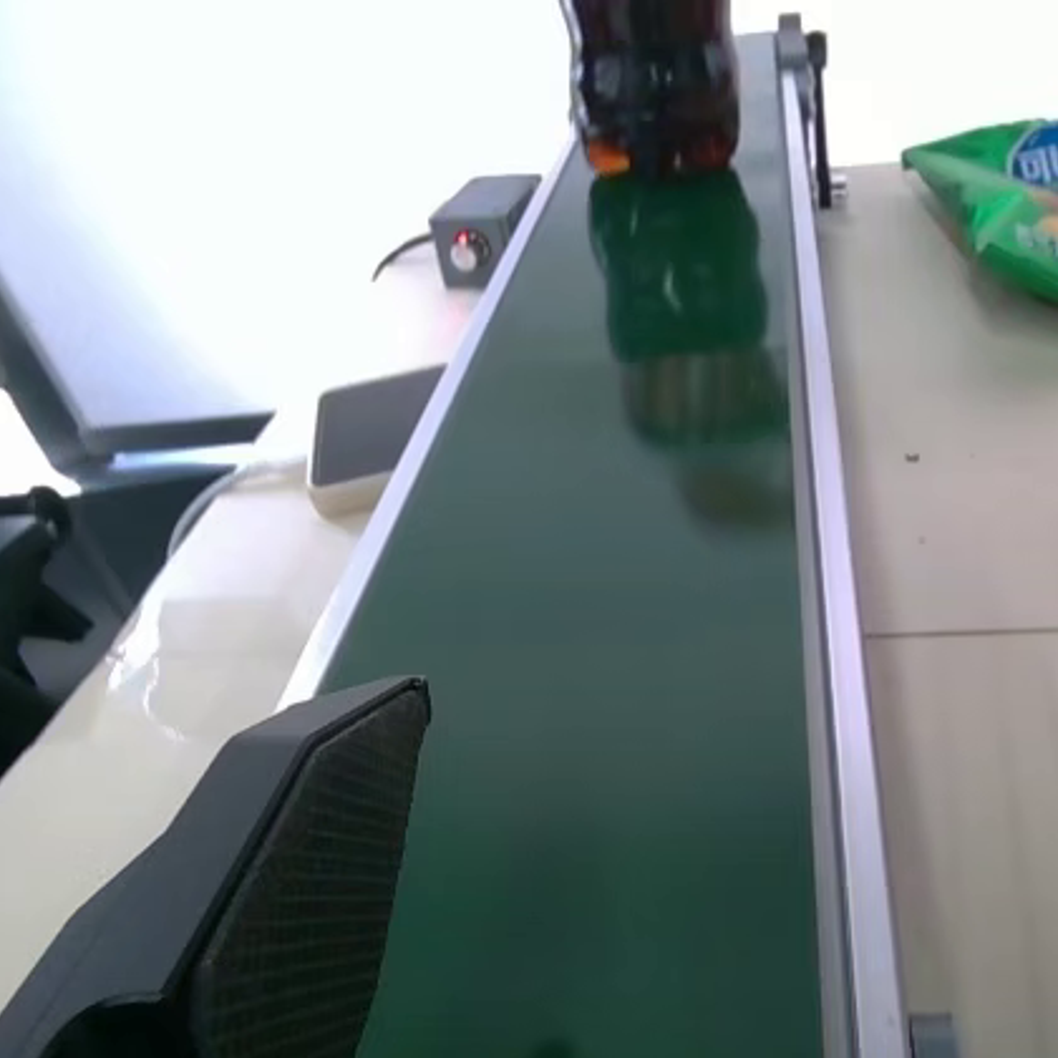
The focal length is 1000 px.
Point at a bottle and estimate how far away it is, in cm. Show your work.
Position in the image: (656, 61)
Edges: (573, 88), (736, 88)
Apparent size = 736 - 573 = 163 px
True size ~ 6.5 cm
Depth = focal length * true size / apparent size = 1000 * 6.5 / 163 = 39.9 cm
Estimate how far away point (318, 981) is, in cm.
7.2
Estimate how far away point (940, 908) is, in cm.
20.6
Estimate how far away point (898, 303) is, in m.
0.433
